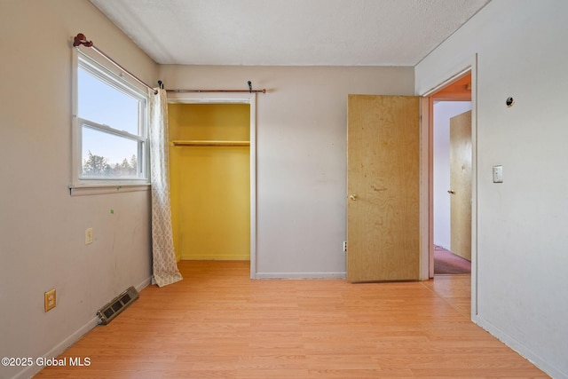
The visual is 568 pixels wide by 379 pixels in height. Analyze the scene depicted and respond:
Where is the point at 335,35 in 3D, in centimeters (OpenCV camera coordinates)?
(44, -133, 227)

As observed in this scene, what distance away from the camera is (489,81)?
185 cm

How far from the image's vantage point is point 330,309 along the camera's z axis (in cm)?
218

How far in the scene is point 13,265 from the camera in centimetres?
134

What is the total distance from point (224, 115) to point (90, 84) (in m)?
1.75

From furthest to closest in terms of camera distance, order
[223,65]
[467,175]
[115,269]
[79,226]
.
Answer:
1. [467,175]
2. [223,65]
3. [115,269]
4. [79,226]

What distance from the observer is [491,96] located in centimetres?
183

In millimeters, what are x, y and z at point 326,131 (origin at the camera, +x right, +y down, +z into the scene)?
(461, -631, 2869)

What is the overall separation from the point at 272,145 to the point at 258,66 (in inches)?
34.0

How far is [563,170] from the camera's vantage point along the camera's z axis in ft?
4.57

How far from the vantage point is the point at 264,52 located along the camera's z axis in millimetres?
2568

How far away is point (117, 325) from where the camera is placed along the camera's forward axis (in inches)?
76.4

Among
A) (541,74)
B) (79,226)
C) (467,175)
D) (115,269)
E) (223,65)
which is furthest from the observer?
(467,175)

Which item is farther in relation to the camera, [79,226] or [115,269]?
[115,269]

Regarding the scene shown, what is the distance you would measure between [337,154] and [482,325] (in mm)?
1884

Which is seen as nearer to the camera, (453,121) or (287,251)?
(287,251)

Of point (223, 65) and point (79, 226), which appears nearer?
point (79, 226)

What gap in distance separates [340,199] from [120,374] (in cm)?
229

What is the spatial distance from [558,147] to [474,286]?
3.68ft

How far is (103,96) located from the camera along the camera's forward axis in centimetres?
209

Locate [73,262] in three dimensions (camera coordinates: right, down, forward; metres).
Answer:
(-1.39, 0.48, 1.73)

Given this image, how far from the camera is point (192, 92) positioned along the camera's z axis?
2830mm

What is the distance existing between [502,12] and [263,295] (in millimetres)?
2816
